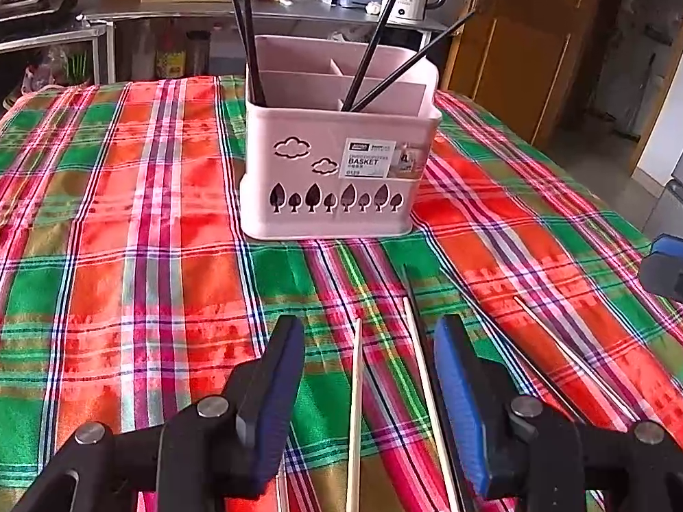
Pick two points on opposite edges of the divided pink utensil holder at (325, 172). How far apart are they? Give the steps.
Real size: about 13.8 cm
Edges: (246, 135), (429, 150)
Size in pixels = sqrt((429 - 246)^2 + (150 - 135)^2) = 184 px
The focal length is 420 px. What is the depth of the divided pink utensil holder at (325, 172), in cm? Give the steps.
Depth = focal length * real size / size in pixels = 420 * 13.8 / 184 = 31.5 cm
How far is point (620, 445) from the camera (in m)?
0.065
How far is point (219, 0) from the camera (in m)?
1.159
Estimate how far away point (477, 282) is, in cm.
33.1
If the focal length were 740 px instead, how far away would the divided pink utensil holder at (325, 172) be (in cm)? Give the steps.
Depth = focal length * real size / size in pixels = 740 * 13.8 / 184 = 55.5 cm
